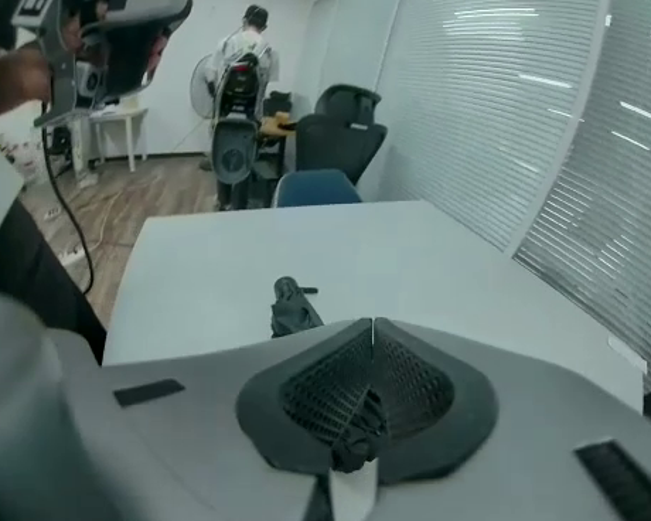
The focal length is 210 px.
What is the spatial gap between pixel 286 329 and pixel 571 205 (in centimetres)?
72.4

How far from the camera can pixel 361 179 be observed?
1.293 m

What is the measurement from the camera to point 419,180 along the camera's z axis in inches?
33.46

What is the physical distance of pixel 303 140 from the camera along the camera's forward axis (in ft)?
2.651

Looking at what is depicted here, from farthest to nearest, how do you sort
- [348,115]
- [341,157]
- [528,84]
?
[341,157]
[348,115]
[528,84]

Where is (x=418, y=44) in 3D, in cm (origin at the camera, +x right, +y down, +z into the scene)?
(38.0, -99.8, 62.1)

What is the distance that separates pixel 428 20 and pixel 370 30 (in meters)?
0.561

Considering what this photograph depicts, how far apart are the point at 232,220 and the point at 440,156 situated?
786 millimetres

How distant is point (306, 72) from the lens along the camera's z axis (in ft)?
6.509

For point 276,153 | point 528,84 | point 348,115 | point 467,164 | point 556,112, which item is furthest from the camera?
point 276,153

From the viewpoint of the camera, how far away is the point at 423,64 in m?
0.637

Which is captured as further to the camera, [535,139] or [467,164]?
[467,164]

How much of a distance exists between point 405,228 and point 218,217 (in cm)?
54.3

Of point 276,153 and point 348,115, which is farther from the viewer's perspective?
point 276,153

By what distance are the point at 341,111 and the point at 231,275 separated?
759 millimetres

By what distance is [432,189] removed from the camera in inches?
31.30

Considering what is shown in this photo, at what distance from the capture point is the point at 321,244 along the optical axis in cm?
53.2

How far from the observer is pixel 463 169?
0.629 metres

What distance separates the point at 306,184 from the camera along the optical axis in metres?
0.739

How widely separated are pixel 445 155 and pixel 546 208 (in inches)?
17.48

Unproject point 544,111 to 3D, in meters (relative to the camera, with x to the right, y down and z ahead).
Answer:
(0.600, -0.403, 0.306)

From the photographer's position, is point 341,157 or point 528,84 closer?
point 528,84

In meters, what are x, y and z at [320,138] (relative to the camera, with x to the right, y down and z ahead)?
(-0.039, -0.504, 0.811)
